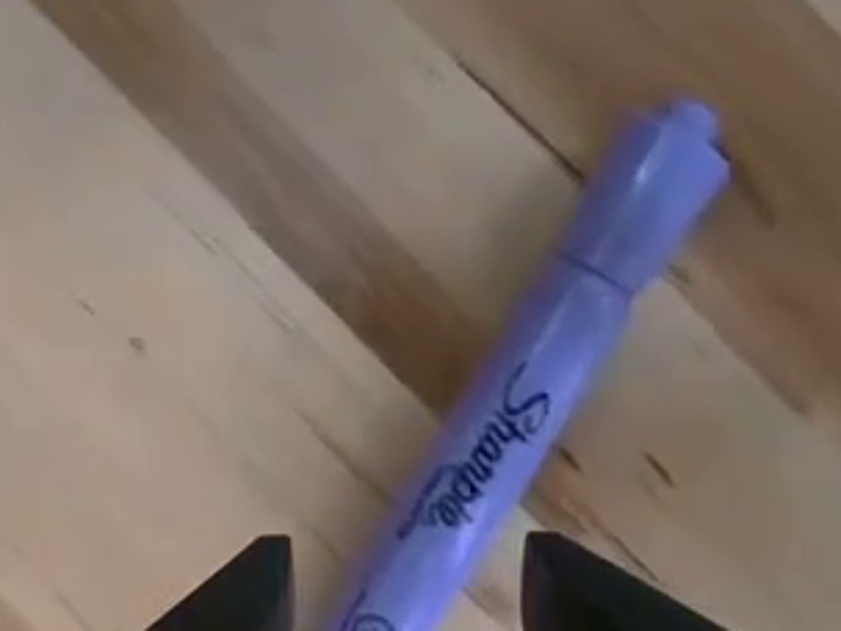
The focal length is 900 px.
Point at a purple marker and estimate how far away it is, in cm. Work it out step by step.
Pixel: (507, 444)
Endpoints: (460, 402), (544, 455)
Size in pixels = √((544 − 460)² + (455 − 402)²) = 99 px
Physical size ≈ 1.6 cm
Depth = focal length × physical size ÷ size in pixels = 900 × 1.6 ÷ 99 = 14.5 cm
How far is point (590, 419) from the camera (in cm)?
15.4
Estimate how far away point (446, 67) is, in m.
0.149
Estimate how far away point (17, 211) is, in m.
0.165
